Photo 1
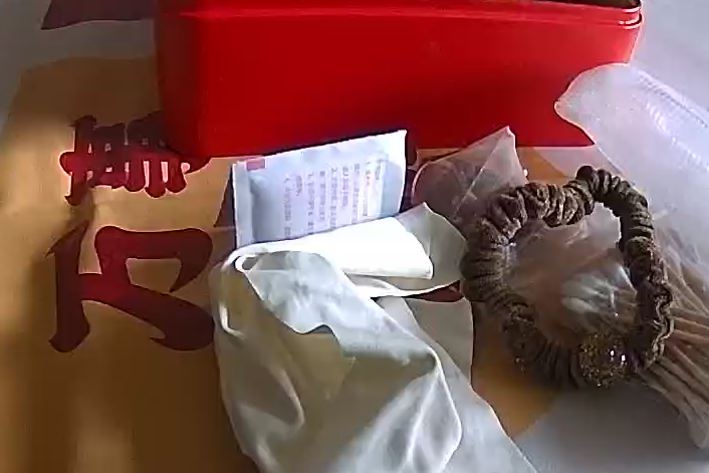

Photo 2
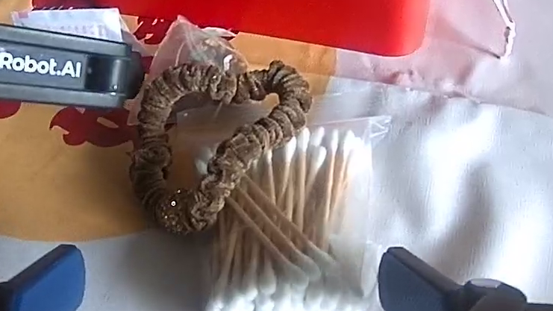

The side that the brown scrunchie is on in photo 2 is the left.
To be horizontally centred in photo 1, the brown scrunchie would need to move left.
